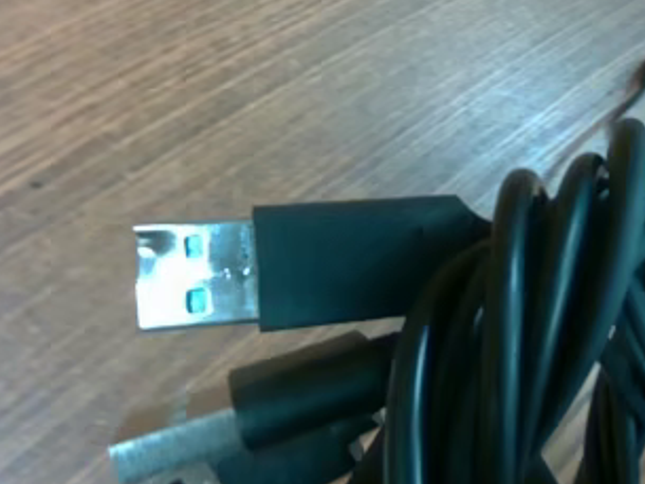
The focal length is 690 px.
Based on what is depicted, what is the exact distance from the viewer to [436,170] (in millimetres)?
264

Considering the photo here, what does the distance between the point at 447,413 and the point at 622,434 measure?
56mm

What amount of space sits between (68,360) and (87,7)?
11.6cm

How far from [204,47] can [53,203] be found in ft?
0.238

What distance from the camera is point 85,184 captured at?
23.3cm

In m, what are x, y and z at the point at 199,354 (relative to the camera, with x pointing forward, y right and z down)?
(0.231, -0.037, 0.035)

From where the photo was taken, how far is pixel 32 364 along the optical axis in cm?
22.0

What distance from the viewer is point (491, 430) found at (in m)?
0.083

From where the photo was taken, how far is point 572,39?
0.966ft

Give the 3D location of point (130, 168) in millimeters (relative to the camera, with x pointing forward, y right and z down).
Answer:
(237, -60, -24)

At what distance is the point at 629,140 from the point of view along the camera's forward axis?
9.5cm

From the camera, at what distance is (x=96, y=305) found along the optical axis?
0.227 m

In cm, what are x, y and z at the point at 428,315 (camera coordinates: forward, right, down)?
(9.2, 1.4, 1.0)

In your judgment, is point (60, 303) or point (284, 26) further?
point (284, 26)

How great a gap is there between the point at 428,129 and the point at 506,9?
0.073 metres

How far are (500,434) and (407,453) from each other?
1.3 cm

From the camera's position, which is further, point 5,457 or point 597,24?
point 597,24

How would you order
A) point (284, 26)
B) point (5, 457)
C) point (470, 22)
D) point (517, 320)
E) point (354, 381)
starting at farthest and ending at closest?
1. point (470, 22)
2. point (284, 26)
3. point (5, 457)
4. point (354, 381)
5. point (517, 320)

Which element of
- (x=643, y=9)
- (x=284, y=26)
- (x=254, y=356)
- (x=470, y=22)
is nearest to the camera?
(x=254, y=356)

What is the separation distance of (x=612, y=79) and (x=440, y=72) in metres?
0.088

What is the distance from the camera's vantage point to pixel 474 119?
0.273 m

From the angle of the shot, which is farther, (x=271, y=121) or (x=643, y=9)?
(x=643, y=9)

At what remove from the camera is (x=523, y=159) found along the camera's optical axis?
27.5 cm
